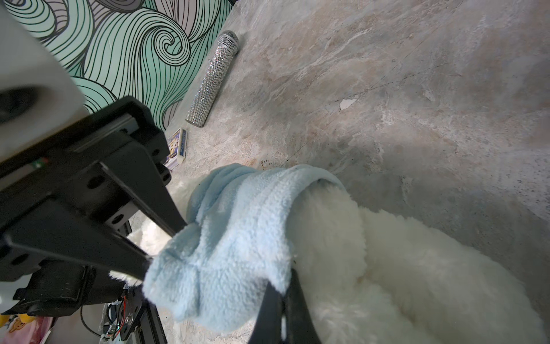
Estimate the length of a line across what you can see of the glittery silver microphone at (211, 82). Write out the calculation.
Physical span ≈ 23.0 cm
Endpoints: (195, 125), (232, 32)
Span in the image = √((232 - 195)² + (125 - 32)²) = 100 px
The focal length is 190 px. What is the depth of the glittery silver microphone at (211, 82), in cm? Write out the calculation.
Distance from the camera = focal length · physical span / span in the image = 190 · 23.0 / 100 = 43.7 cm
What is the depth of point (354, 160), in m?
0.215
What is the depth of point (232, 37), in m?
0.463
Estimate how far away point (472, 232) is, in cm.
14.3
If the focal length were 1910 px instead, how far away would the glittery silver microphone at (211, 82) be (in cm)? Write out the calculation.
Distance from the camera = focal length · physical span / span in the image = 1910 · 23.0 / 100 = 439.3 cm
